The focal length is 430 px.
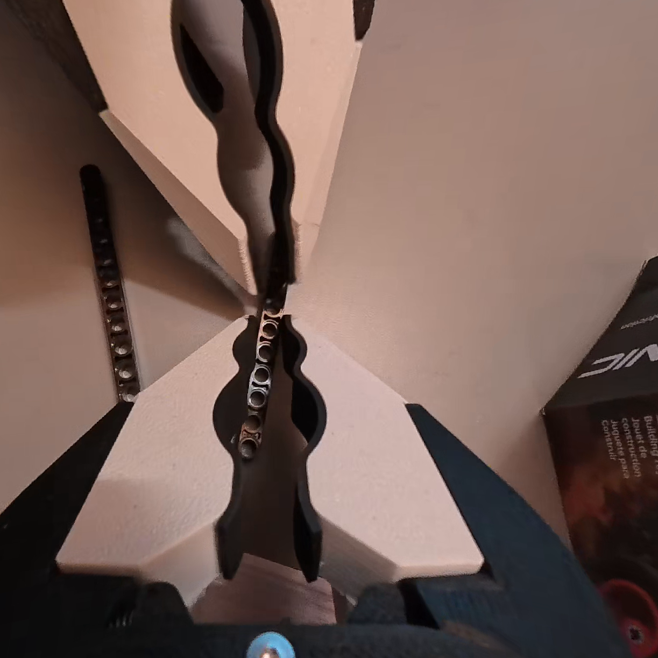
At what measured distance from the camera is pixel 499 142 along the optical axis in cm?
20.9

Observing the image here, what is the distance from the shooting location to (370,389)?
0.100 meters

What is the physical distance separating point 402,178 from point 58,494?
0.557 feet

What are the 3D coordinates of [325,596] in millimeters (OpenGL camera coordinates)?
(-2, -86, -133)

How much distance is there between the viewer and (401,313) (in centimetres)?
17.1

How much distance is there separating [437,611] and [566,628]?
0.016m

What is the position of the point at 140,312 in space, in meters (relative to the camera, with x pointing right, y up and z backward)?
(-0.067, 0.005, -0.144)

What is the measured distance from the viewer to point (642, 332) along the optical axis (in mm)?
169

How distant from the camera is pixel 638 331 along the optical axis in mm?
171

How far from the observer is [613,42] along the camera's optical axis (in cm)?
24.6

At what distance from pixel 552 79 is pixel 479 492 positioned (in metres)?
0.221

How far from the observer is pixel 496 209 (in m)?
0.197

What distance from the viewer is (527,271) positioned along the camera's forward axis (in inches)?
7.56

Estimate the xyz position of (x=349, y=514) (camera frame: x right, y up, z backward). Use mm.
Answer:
(3, -31, -70)

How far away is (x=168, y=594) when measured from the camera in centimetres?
5.4
